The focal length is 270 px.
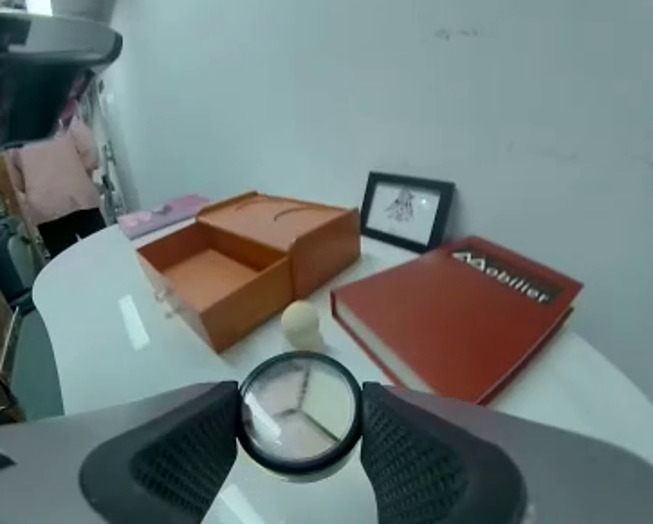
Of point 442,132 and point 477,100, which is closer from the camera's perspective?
point 477,100

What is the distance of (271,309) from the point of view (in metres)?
0.303

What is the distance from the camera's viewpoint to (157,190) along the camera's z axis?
5.521 ft

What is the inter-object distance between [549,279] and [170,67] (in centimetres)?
142.1

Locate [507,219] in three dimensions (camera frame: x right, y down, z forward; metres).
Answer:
(0.257, -0.058, 0.351)

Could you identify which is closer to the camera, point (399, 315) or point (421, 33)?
point (399, 315)

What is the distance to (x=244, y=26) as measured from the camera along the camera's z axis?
0.540 m

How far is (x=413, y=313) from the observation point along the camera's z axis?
0.843 ft

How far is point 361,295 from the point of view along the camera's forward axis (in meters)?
0.285

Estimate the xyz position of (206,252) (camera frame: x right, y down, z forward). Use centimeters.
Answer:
(-21.0, -1.7, 45.1)

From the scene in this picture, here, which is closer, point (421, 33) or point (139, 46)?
point (421, 33)

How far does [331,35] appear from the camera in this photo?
0.413 metres

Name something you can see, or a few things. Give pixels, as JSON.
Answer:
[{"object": "round compact", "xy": [300, 416]}]

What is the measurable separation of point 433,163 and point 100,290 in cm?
58.5

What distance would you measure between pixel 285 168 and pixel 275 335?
47.8cm

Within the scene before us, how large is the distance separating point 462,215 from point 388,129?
18.5 cm

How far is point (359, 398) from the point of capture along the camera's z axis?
10.2cm

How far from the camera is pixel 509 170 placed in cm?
32.6
